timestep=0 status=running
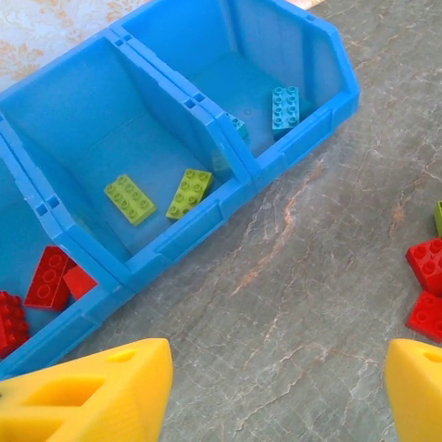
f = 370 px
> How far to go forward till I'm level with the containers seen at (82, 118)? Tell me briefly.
Around 37.0 cm forward.
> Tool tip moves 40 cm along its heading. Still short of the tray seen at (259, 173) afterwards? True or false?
false
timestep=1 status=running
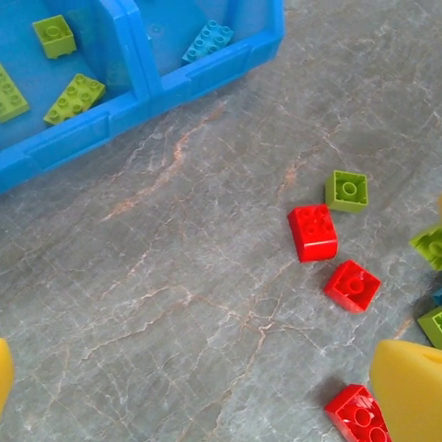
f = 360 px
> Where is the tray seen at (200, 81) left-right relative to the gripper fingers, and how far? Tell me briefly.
Looks like 0.7 cm right.
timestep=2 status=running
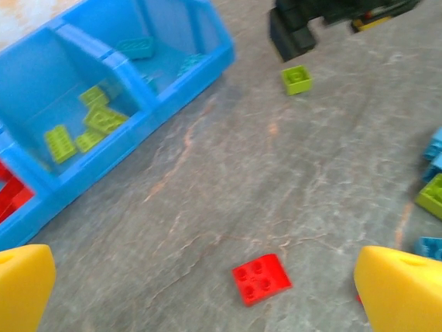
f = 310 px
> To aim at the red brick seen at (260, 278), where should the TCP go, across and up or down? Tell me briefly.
Just 5.4 cm right and 16.0 cm down.
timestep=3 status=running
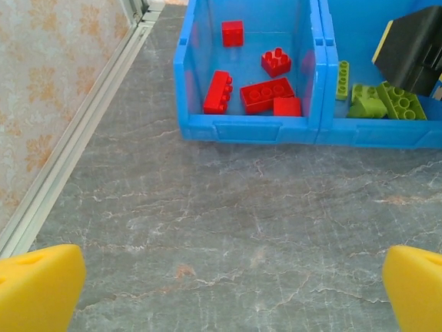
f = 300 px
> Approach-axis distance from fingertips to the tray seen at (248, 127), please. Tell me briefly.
Around 23.8 cm to go.
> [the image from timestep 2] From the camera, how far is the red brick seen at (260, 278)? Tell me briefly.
I'd estimate 28.1 cm.
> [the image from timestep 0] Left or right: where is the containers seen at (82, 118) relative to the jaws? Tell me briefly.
Left for the containers seen at (82, 118).
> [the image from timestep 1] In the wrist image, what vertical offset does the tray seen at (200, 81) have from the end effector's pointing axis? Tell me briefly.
Nudge it 4.3 cm up.
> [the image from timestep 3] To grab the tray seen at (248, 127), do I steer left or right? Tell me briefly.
Hmm, right.
